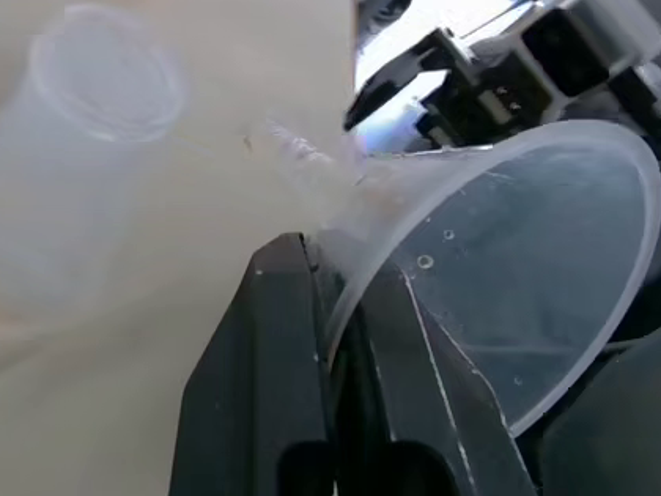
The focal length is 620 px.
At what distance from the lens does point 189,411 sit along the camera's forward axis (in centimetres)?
6.3

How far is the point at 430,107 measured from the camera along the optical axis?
349 mm

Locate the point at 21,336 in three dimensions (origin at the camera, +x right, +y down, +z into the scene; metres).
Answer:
(-0.118, 0.034, 0.228)

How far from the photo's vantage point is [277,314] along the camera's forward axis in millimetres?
68

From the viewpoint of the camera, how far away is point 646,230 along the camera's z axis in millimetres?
113

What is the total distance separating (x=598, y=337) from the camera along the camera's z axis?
121 millimetres

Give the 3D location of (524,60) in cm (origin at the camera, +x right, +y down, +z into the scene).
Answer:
(9.5, -9.3, 31.1)

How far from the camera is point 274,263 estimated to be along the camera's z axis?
0.076 metres

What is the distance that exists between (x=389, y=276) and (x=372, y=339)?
0.012 metres

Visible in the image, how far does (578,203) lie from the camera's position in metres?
0.114

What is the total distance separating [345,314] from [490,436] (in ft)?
0.065

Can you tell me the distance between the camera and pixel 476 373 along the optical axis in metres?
0.067

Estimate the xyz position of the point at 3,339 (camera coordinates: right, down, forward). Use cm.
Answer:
(-12.3, 3.5, 22.4)

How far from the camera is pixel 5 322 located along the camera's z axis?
0.227m
